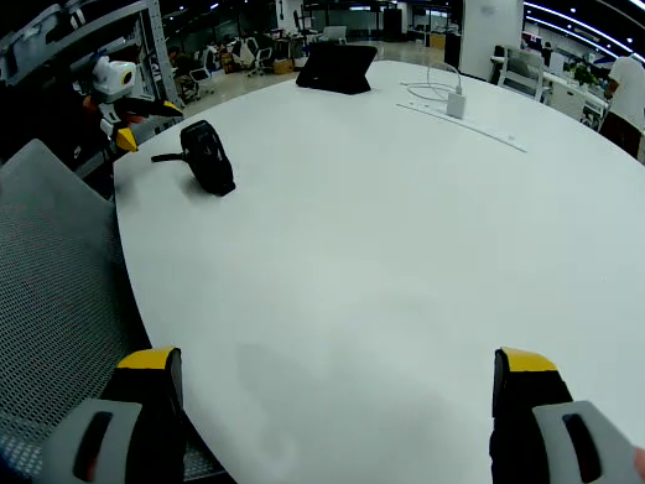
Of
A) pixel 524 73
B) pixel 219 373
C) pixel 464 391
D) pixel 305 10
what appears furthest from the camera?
pixel 305 10

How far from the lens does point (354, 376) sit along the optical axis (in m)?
0.162

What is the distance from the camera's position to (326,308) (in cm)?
20.1

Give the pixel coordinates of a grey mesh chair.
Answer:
(35, 285)

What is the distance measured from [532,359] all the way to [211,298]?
9.13 inches

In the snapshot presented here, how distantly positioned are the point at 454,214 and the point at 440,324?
133 mm

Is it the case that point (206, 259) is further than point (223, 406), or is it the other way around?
point (206, 259)

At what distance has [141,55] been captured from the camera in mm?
927

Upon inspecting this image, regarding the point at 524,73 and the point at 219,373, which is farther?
the point at 524,73

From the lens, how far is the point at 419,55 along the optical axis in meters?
4.315

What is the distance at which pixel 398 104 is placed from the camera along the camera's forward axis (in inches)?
19.92

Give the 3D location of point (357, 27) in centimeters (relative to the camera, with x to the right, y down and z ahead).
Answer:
(79.1, -507.3, 468.7)

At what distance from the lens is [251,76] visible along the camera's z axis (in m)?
4.114

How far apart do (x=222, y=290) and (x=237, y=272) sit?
22 mm

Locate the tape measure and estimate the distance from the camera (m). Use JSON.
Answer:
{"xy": [206, 157], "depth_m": 0.295}

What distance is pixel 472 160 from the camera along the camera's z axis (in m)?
0.331

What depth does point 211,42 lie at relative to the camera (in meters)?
4.320

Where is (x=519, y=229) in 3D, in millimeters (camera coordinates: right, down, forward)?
(218, -11, 233)

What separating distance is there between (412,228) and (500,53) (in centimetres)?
577.1
